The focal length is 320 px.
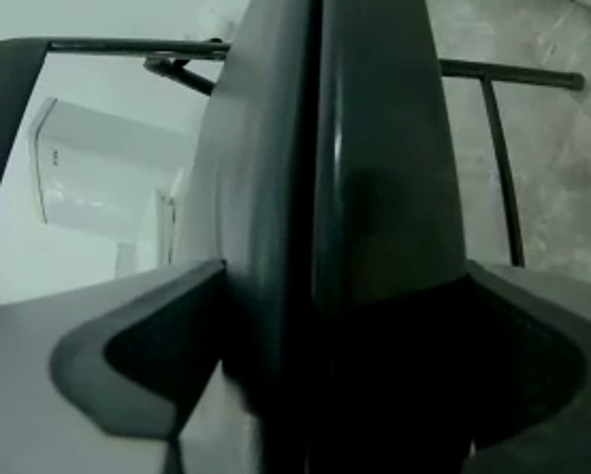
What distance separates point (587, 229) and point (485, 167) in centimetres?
19.3

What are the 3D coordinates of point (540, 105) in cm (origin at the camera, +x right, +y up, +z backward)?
(37.2, 17.0, -37.9)

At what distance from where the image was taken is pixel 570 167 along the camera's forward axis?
351 mm

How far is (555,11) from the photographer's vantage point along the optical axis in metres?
0.324

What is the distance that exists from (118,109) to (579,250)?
1148mm

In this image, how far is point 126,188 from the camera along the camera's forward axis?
28.03 inches

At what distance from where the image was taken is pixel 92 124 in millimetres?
639

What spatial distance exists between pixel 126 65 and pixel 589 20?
105.1cm

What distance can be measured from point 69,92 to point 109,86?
145mm

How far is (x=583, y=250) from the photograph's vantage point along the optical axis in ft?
1.136

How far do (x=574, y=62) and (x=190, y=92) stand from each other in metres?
0.930

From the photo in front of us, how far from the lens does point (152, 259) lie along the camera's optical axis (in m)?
0.633

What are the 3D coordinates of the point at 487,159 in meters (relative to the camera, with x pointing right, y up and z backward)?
(0.318, 0.110, -0.473)

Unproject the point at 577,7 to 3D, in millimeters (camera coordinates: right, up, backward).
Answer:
(430, 304, -291)

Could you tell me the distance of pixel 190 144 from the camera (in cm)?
75.3

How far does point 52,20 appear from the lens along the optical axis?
0.617 metres

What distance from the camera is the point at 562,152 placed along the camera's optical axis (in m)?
0.359

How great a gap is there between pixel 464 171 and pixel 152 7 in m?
0.802
